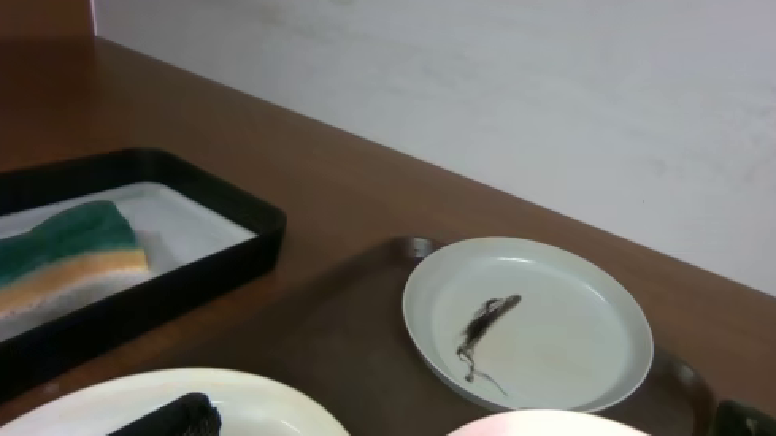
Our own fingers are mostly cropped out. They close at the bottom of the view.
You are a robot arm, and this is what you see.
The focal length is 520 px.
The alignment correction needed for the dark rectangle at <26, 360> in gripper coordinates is 23 cm to the left and 10 cm down.
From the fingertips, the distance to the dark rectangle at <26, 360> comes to 29 cm.
